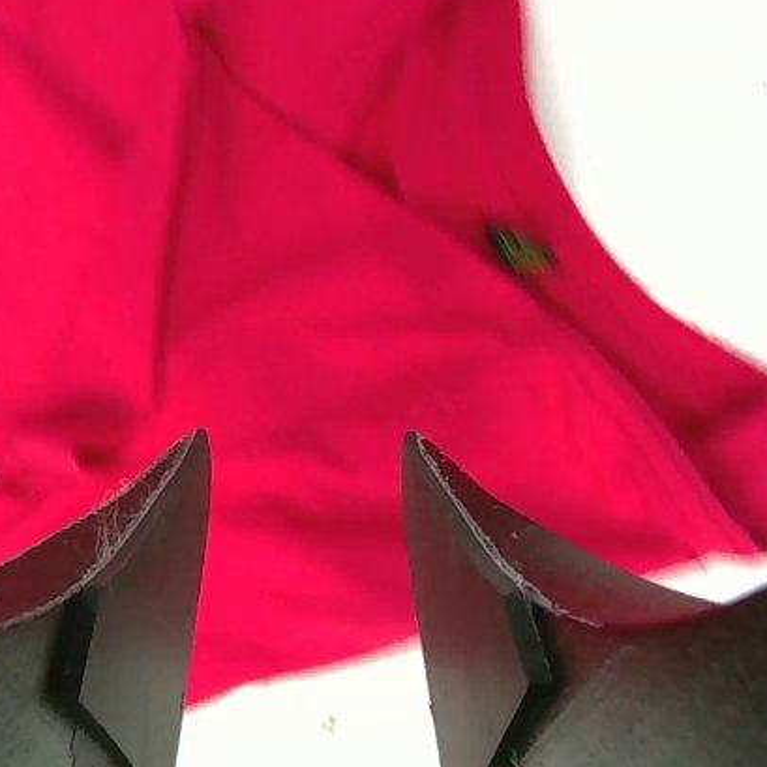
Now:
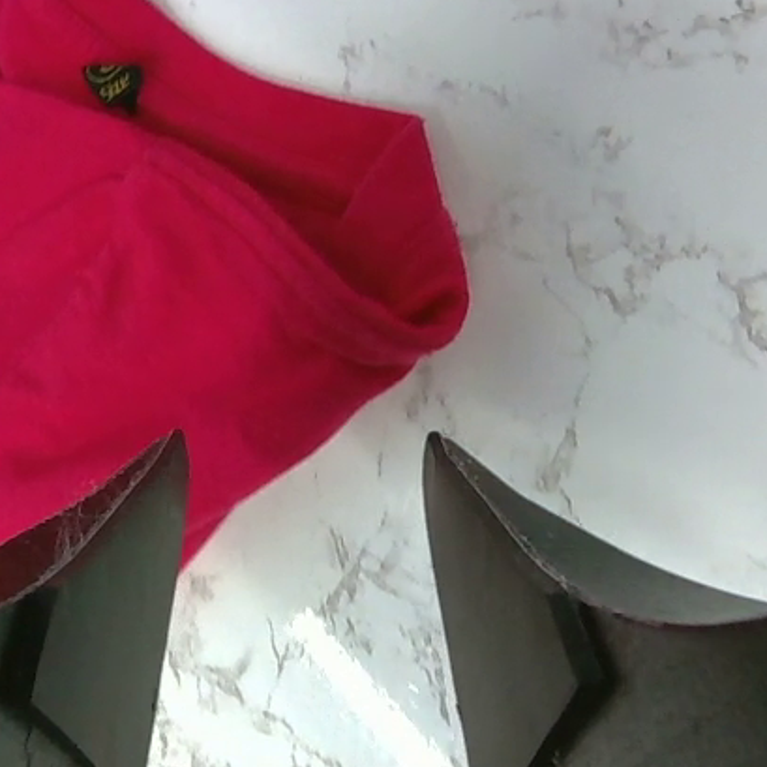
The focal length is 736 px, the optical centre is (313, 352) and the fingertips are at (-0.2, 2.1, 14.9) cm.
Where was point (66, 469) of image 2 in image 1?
[341, 530]
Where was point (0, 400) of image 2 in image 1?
[286, 458]
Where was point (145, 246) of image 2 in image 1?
[518, 401]
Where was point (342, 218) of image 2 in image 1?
[704, 444]
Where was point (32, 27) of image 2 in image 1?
[449, 171]
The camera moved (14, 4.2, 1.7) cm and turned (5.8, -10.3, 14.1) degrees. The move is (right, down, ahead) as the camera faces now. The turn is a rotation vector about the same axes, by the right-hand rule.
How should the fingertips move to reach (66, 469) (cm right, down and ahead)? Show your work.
Same point in image 1: (341, 530)
Lens distortion: small
With the camera's turn undone = (341, 530) rotated by (-5.8, 10.3, -14.1) degrees = (533, 587)
Parallax in x = 533 − 66 = 467 px
Pixels from centre = 533 − 313 = 220 px
Depth = (focal length × move right − pixels from centre × move ahead) ÷ parallax = (736 × 14 − 220 × 1.7) ÷ 467 = (10304 − 374) ÷ 467 = 9930 ÷ 467 = 21.3 cm
Right of the camera = (x − centre x) × depth ÷ focal length = (66 − 313) × 21.3 ÷ 736 = -7.1 cm
Down from the camera = (y − centre y) × depth ÷ focal length = (469 − 352) × 21.3 ÷ 736 = 3.4 cm
From the fingertips = (right, down, depth) − fingertips = (-7.1, 3.4, 21.3) − (-0.2, 2.1, 14.9) = (-6.9, 1.3, 6.4) cm
Between the fingers? no
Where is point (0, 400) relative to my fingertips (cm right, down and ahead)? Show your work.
Same point in image 1: (286, 458)
Lens distortion: small
With the camera's turn undone = (286, 458) rotated by (-5.8, 10.3, -14.1) degrees = (456, 524)
Parallax in x = 456 − 0 = 456 px
Pixels from centre = 456 − 313 = 143 px
Depth = (focal length × move right − pixels from centre × move ahead) ÷ parallax = (736 × 14 − 143 × 1.7) ÷ 456 = (10304 − 243.1) ÷ 456 = 10060.9 ÷ 456 = 22.1 cm
Right of the camera = (x − centre x) × depth ÷ focal length = (0 − 313) × 22.1 ÷ 736 = -9.4 cm
Down from the camera = (y − centre y) × depth ÷ focal length = (400 − 352) × 22.1 ÷ 736 = 1.4 cm
From the fingertips = (right, down, depth) − fingertips = (-9.4, 1.4, 22.1) − (-0.2, 2.1, 14.9) = (-9.2, -0.7, 7.2) cm
Between the fingers? no
